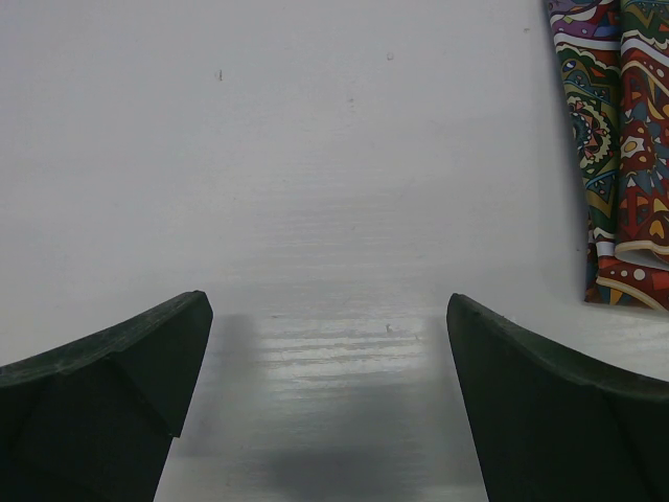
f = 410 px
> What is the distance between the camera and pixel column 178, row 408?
Estimated at 12 centimetres.
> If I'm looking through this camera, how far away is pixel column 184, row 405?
Roughly 13 centimetres.
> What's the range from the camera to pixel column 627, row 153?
17 centimetres, roughly.
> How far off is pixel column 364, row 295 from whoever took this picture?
I'd estimate 18 centimetres.
